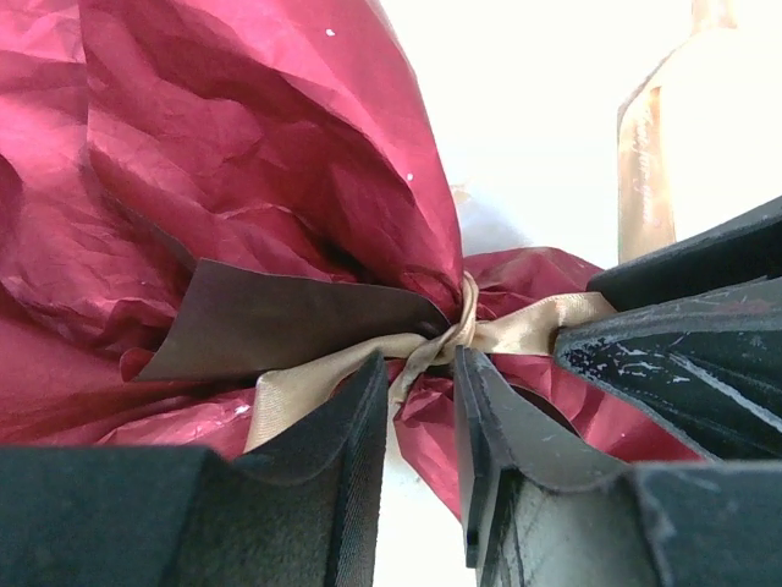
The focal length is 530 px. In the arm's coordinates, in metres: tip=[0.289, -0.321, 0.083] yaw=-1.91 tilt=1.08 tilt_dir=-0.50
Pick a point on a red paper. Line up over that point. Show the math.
Red paper: at (218, 115)
Where the gripper would land: (426, 362)
Error right in the picture: about -0.058 m
Error up in the picture: about 0.060 m
Picture right, in the arm's axes = (cos(yaw), sin(yaw)) = (cos(-1.91), sin(-1.91)) = (-0.333, -0.943)
Picture up, in the arm's axes = (-sin(yaw), cos(yaw)) = (0.943, -0.333)
Move = error right * picture right + error up * picture up = -0.058 * (-0.333, -0.943) + 0.060 * (0.943, -0.333) = (0.076, 0.035) m
Goal = tip + move = (0.289, -0.321) + (0.076, 0.035) = (0.365, -0.286) m
Length of the move = sqrt(0.076^2 + 0.035^2) = 0.084 m
Lined up before moving (within 0.02 m)? 0.084 >= 0.02, so no
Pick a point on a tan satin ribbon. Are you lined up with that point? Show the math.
Tan satin ribbon: at (293, 390)
Where the gripper would land: (426, 362)
Error right in the picture: about -0.037 m
Error up in the picture: about -0.008 m
Picture right, in the arm's axes = (cos(yaw), sin(yaw)) = (cos(-1.91), sin(-1.91)) = (-0.333, -0.943)
Picture up, in the arm's axes = (-sin(yaw), cos(yaw)) = (0.943, -0.333)
Move = error right * picture right + error up * picture up = -0.037 * (-0.333, -0.943) + (-0.008) * (0.943, -0.333) = (0.005, 0.038) m
Goal = tip + move = (0.289, -0.321) + (0.005, 0.038) = (0.294, -0.283) m
Length of the move = sqrt(0.005^2 + 0.038^2) = 0.038 m
Lined up (within 0.02 m)? 0.038 >= 0.02, so no
